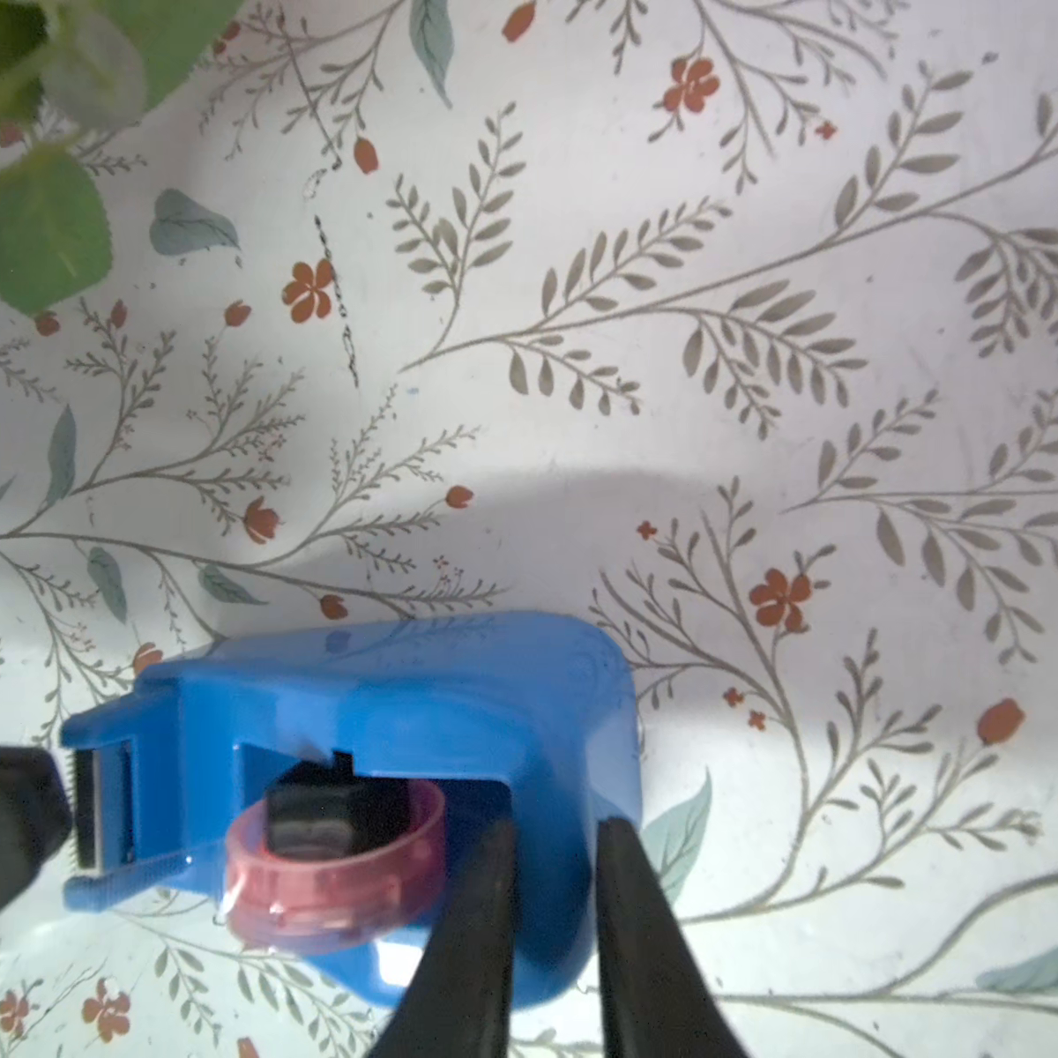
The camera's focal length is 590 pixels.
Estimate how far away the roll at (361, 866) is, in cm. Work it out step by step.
Physical size ≈ 3.6 cm
Opposite edges: (225, 885), (444, 856)
Apparent size = √((444 − 225)² + (885 − 856)²) = 221 px
Depth = focal length × physical size ÷ apparent size = 590 × 3.6 ÷ 221 = 9.6 cm
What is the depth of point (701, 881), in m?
0.134
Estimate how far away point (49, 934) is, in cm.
17.7
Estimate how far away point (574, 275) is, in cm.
14.5
